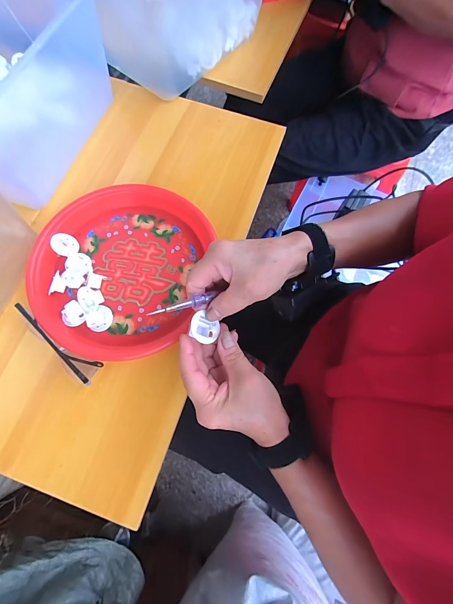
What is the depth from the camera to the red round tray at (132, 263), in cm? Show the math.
Edges: (36, 239), (215, 239)
Real span across the line of sight ≈ 23.8 cm
Span in pixels = 215 - 36 = 179 px
Focal length ≈ 270 px
Depth = focal length × real span / span in pixels = 270 × 23.8 / 179 = 35.9 cm
